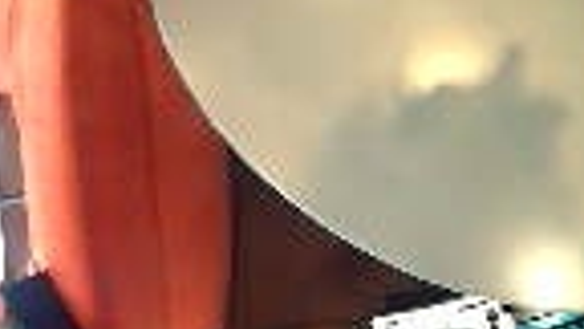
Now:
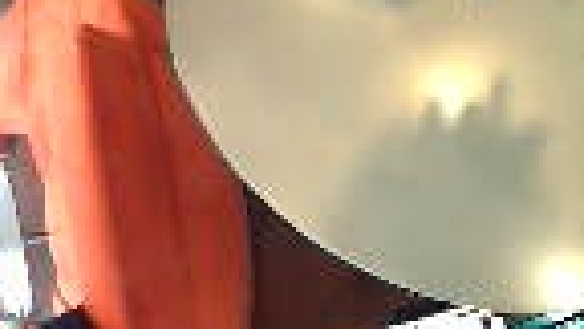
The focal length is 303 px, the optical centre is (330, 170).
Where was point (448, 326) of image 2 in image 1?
[448, 320]
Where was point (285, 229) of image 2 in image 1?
[269, 196]
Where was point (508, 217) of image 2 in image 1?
[538, 192]
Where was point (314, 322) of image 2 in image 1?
[293, 301]
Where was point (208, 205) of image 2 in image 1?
[188, 170]
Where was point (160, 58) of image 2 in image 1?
[147, 11]
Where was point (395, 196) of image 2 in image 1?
[400, 156]
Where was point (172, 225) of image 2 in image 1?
[146, 189]
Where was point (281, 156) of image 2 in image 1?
[261, 98]
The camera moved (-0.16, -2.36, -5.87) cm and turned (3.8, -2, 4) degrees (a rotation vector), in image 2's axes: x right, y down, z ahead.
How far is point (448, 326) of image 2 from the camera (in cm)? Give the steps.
In image 1: (448, 320)
Lens distortion: too large to triangulate
Depth: about 31.5 cm
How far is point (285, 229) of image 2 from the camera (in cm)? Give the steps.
In image 1: (269, 196)
Lens distortion: small
Without the rotation = (269, 196) rotated by (-3.8, 2, -4) degrees = (282, 220)
Shift in y = 220 - 229 = -9 px, too small to triangulate
Depth: about 104.1 cm
